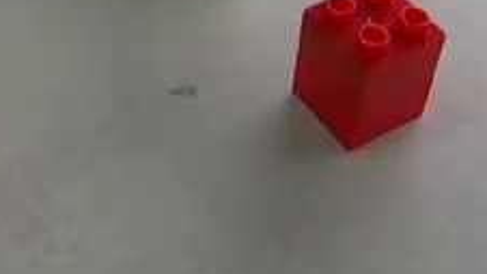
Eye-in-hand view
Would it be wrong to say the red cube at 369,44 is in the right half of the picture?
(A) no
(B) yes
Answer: (A)
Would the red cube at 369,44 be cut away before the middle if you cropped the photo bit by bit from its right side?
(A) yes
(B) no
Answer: (A)
